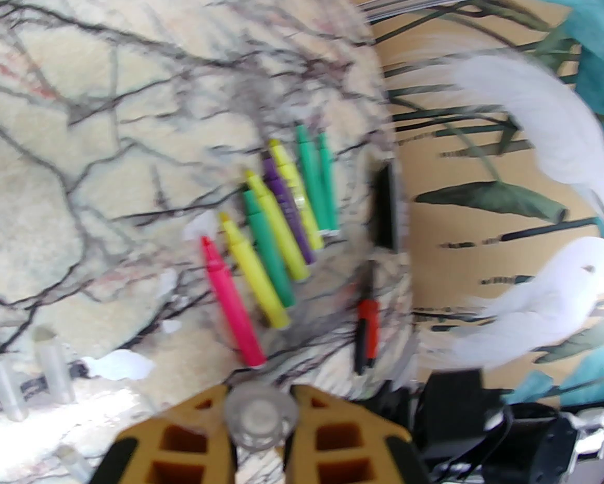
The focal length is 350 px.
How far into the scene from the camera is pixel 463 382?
151 mm

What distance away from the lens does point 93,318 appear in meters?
0.17

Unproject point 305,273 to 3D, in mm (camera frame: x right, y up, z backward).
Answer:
(3, -30, -335)

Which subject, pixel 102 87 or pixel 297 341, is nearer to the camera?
pixel 102 87

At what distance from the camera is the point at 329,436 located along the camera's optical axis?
7.3 cm

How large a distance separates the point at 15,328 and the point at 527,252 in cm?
79.1

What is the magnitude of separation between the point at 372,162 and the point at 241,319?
36.4 cm

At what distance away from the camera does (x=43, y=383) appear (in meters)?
0.14

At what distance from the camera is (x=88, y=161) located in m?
0.17

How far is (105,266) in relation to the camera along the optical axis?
181 millimetres

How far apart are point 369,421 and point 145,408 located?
18.8cm

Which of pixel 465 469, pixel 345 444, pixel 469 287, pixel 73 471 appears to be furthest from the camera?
pixel 469 287

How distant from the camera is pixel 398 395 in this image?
0.23 m

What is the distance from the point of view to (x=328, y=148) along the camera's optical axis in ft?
1.26

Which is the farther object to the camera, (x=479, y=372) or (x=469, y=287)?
(x=469, y=287)

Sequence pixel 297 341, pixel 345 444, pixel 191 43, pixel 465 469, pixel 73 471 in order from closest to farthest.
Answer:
pixel 345 444 → pixel 73 471 → pixel 465 469 → pixel 191 43 → pixel 297 341

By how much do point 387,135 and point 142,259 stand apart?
0.53 metres

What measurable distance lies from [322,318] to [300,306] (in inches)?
1.96

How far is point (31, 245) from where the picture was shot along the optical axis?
0.14 meters

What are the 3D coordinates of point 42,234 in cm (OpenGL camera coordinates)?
(-13.8, 0.2, -14.7)

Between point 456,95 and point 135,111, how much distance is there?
0.64m

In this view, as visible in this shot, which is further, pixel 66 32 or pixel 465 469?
pixel 465 469

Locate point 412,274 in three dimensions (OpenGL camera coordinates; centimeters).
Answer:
(25.2, -7.4, -75.8)
